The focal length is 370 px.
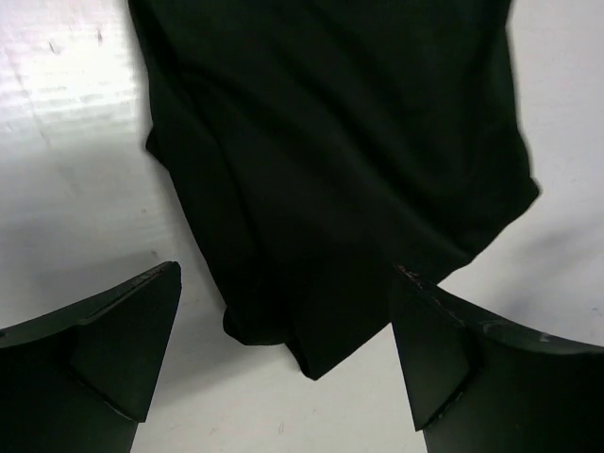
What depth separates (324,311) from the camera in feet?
0.723

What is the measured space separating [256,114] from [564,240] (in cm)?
35.1

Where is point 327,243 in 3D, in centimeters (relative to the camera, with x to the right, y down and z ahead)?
(1.8, 0.8, 20.8)

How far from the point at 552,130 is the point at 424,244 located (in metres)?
0.179

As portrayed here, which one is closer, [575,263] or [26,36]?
[26,36]

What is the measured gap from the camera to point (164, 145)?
166mm

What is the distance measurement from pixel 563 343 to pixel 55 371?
0.100m

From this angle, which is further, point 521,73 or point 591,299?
point 591,299

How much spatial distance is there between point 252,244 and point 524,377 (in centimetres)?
15.1

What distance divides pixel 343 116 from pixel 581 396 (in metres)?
0.176

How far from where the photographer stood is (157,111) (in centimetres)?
16.2

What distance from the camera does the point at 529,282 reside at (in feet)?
1.158

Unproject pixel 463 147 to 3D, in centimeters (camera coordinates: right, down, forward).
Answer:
(11.5, -5.6, 25.0)

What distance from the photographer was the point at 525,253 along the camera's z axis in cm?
33.8

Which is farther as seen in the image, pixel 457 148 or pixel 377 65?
pixel 457 148

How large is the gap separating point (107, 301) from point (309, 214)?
0.400 ft

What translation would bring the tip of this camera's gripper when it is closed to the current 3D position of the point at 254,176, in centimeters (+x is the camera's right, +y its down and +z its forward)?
(-1.5, -4.4, 3.6)

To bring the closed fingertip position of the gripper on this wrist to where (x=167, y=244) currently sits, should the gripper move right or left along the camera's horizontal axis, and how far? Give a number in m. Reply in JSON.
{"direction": "left", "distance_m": 0.057}

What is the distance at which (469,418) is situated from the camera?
0.255ft

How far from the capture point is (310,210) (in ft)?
0.666

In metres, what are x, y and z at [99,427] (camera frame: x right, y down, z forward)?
(-0.048, 0.048, 0.090)

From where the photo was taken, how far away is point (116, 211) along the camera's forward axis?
0.544 ft

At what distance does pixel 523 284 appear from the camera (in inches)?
13.71

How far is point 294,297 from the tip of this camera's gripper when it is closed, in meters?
0.065

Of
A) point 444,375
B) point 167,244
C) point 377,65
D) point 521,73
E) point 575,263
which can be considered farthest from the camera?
point 575,263

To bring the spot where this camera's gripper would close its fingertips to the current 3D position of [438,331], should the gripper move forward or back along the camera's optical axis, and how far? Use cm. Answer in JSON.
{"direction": "back", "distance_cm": 5.5}

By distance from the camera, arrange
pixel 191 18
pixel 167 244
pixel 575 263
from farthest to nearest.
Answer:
pixel 575 263 → pixel 167 244 → pixel 191 18
